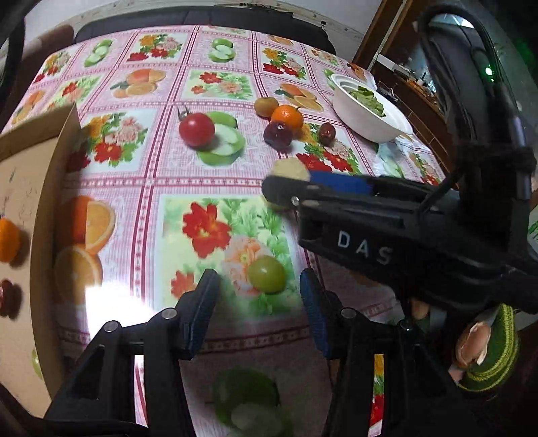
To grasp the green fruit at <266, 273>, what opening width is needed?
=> about 1.0 in
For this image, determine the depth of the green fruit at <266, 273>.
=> about 4.9 in
